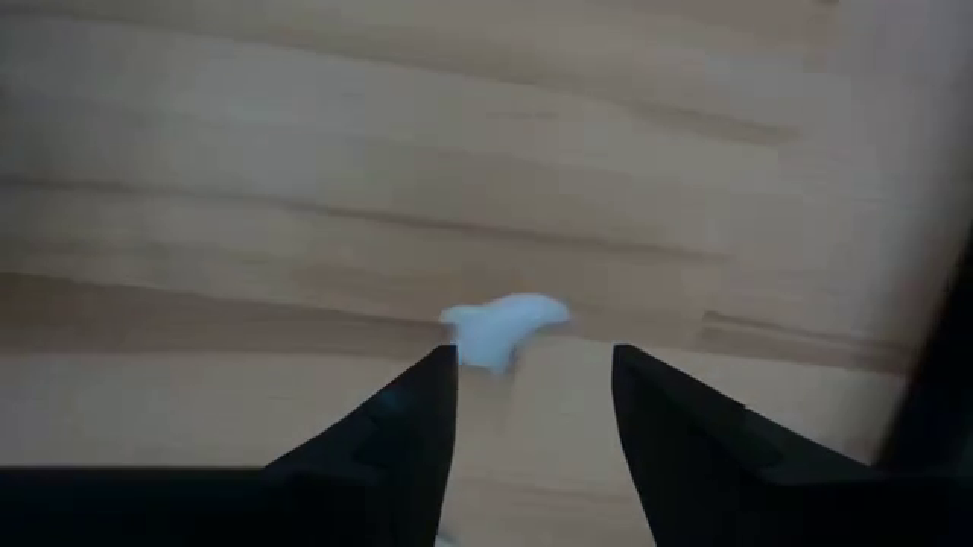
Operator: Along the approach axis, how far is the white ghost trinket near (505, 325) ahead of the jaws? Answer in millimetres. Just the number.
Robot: 28
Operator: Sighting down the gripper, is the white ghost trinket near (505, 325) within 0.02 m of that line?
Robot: yep
